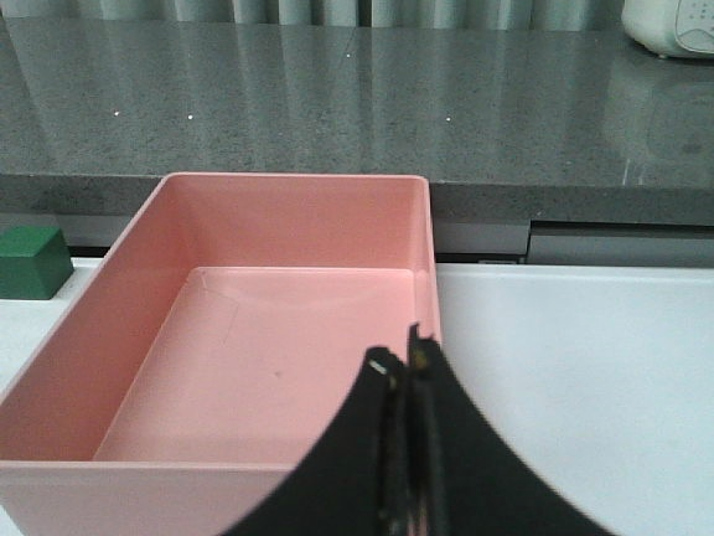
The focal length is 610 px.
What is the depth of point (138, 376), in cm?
47.7
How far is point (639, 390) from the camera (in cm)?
47.6
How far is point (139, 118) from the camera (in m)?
0.70
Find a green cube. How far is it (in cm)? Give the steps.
Location: (34, 253)
Edge pixels: (36, 227), (36, 299)
Size in pixels = 299 - 227 = 72 px
Real size ≈ 6.6 cm
Distance = focal length × real size / size in pixels = 610 × 6.6 / 72 = 55.9 cm
